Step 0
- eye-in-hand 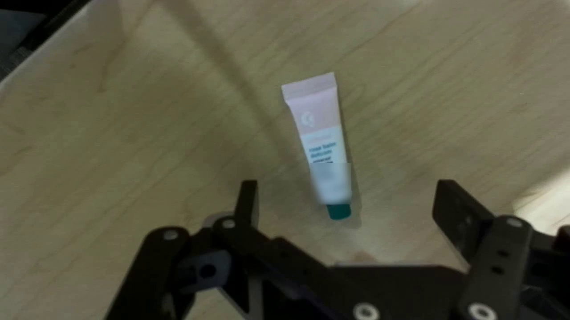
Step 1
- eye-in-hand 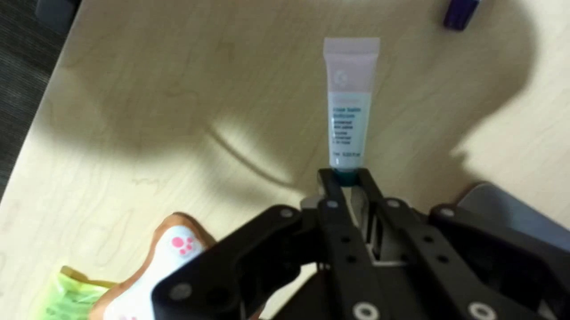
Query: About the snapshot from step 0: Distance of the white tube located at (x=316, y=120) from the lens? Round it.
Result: 15 centimeters.
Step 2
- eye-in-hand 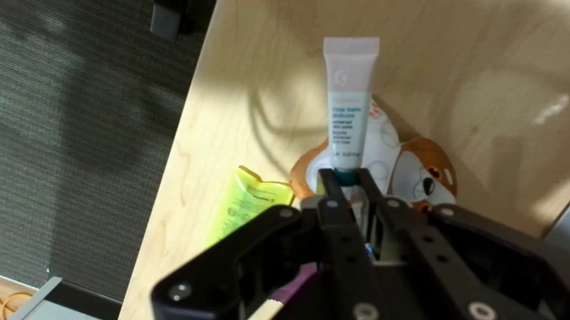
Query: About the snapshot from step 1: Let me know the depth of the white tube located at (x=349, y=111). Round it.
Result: 14 centimeters.
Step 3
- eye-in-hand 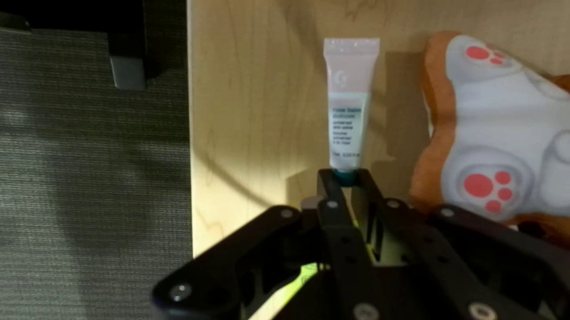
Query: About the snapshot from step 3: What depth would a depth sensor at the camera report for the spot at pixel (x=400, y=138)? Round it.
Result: 19 centimeters.
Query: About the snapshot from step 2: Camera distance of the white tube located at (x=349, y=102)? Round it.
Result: 14 centimeters.
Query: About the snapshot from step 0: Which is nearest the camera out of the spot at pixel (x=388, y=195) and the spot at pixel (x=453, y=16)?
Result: The spot at pixel (x=453, y=16).
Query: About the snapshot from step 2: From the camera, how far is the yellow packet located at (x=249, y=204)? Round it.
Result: 30 centimeters.
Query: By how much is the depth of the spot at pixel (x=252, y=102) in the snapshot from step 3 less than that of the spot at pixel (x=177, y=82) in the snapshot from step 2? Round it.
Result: 88 centimeters.
